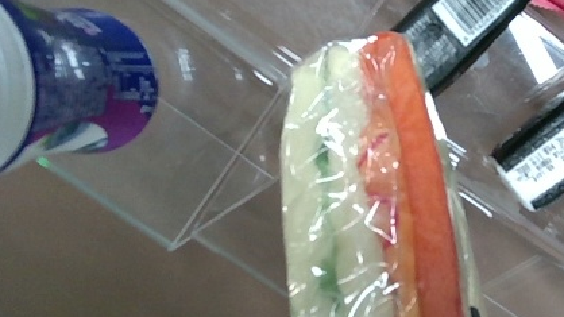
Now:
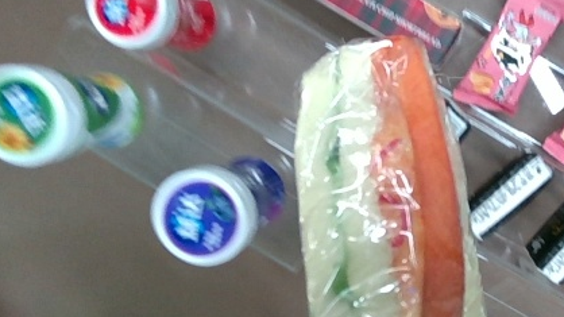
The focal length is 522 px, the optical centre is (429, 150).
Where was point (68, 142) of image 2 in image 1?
out of view
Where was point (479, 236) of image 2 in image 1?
[530, 205]
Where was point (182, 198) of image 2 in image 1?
out of view
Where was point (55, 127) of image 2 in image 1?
out of view
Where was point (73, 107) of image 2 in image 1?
out of view
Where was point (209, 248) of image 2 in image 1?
out of view
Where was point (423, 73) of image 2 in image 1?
moved
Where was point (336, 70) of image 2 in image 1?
moved
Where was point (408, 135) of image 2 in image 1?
moved
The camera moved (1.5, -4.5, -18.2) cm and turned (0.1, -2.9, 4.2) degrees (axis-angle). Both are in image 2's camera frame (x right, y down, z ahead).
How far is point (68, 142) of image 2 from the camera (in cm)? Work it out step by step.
In image 1: out of view, so can't triangulate
Depth by eye ≈ 29.7 cm
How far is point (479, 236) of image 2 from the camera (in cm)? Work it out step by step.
In image 1: (530, 205)
Lens distortion: small
Without the rotation = (530, 205) rotated by (-0.1, 2.9, -4.2) degrees = (562, 198)
Disparity in x = 562 - 479 = 83 px
Pixels from centre = 562 - 429 = 133 px
Depth = (focal length · move right - pixels from centre · move ahead) / disparity = (522 · 1.5 - 133 · (-18.2)) / 83 = (783 - (-2420.6)) / 83 = 3203.6 / 83 = 38.6 cm
